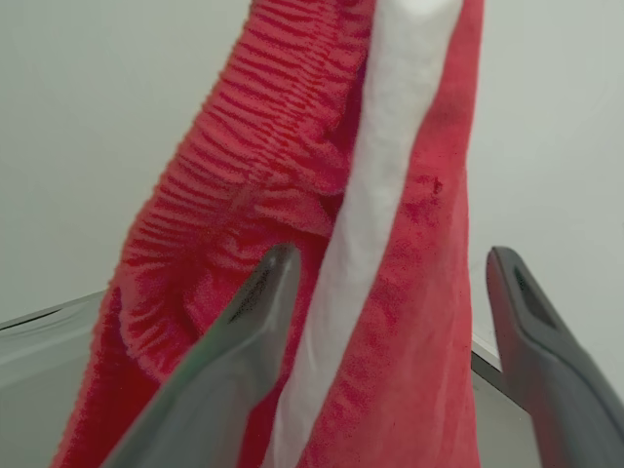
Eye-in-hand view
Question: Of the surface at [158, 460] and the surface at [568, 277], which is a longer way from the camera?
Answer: The surface at [568, 277]

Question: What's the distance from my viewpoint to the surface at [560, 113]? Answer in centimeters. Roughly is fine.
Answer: About 46 centimetres

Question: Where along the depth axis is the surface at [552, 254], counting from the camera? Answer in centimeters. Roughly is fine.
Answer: About 50 centimetres

